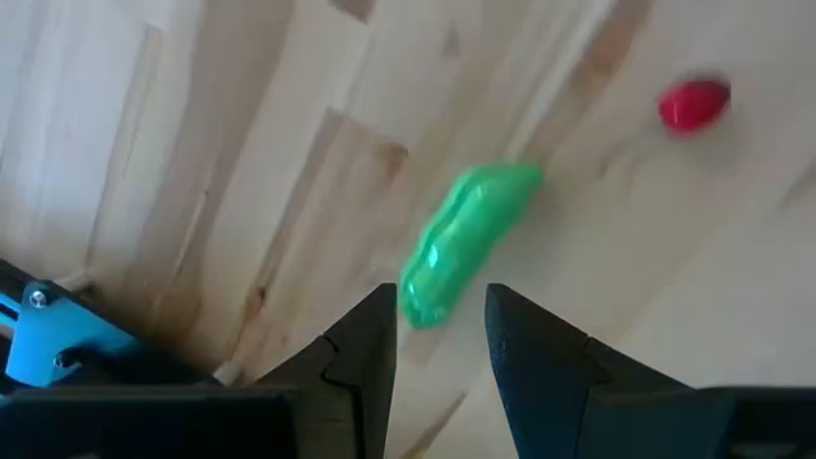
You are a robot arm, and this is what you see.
Could you work out how far sideways the hand must move to line up with the green pod at x=486, y=202? No need to be exact.
=> 20 mm right, approximately.
How far forward until the jaws are level with the red cherry at x=692, y=102? No need to be exact.
=> 69 mm from the fingertips.
How far must the end effector move forward until its tips are level with the green pod at x=486, y=202? No need to be exact.
=> Still 66 mm.
